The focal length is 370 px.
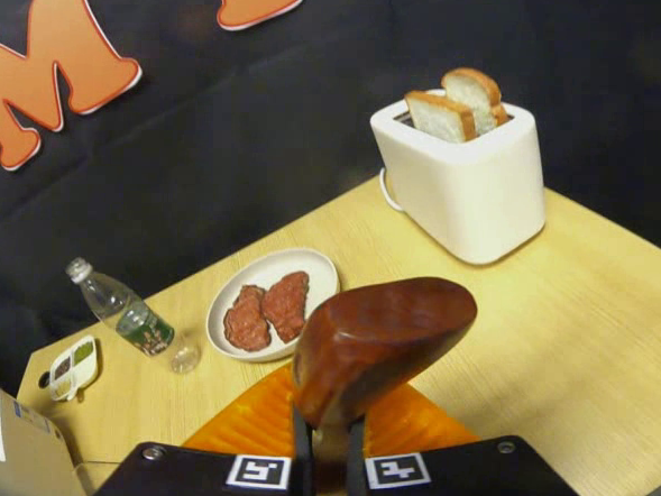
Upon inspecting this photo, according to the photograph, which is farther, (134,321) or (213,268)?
(213,268)

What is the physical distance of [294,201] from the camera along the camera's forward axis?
2.444 feet

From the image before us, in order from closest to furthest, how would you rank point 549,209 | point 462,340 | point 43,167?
point 462,340
point 549,209
point 43,167

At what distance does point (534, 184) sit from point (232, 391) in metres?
0.447

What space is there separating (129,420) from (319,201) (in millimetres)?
597

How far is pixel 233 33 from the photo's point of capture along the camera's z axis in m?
0.511

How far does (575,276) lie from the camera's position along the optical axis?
0.337 m

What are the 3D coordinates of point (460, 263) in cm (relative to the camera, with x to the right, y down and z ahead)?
(16.2, 2.5, 43.5)

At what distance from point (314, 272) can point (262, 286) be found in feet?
0.292

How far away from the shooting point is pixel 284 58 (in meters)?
0.563

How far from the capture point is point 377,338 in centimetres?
7.2

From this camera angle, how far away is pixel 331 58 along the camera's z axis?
0.583 metres

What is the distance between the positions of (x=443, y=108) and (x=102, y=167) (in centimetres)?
61.3

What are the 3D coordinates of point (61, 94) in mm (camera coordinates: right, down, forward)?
(-495, -295, 469)

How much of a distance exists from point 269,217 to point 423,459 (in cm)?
70.7

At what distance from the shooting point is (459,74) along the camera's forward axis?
13.20 inches

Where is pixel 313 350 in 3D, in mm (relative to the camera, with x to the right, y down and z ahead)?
(-4, 27, 80)

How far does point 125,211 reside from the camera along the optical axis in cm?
65.7

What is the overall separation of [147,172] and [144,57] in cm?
24.8

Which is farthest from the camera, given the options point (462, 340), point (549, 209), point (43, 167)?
point (43, 167)

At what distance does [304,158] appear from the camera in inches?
27.20

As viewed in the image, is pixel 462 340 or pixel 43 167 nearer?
pixel 462 340
